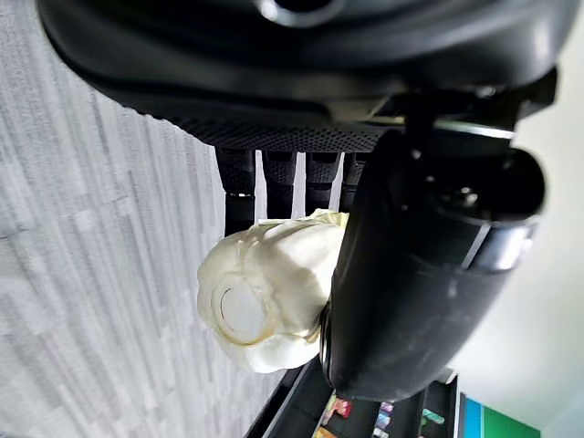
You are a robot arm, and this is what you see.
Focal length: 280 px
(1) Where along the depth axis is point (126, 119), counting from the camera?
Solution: Maybe 74.6 centimeters.
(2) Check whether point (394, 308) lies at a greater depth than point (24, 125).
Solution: No.
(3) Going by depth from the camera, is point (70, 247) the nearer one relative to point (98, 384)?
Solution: Yes.
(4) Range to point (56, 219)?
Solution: Roughly 67.8 centimeters.
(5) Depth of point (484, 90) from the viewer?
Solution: About 4.9 centimeters.
